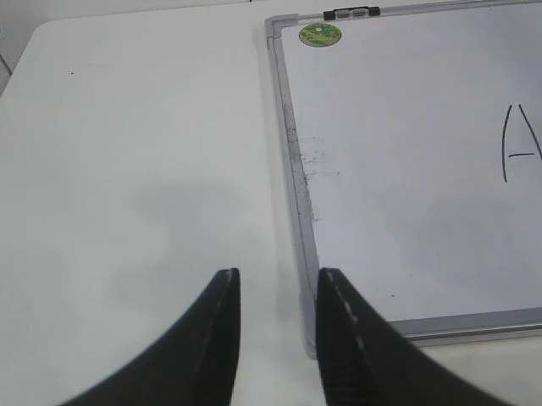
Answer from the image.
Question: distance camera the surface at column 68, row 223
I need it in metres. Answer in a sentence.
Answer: Measured from the camera, the surface at column 68, row 223 is 0.383 m away.

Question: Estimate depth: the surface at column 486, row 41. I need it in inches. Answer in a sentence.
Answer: The range from the camera to the surface at column 486, row 41 is 20.3 in.

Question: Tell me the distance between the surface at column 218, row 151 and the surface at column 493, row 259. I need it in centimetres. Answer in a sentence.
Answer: Taking depth into account, the surface at column 218, row 151 and the surface at column 493, row 259 are 26.9 cm apart.

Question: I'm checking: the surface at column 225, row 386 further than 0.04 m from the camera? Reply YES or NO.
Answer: YES

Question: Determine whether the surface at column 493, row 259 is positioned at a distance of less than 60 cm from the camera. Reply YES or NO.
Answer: YES

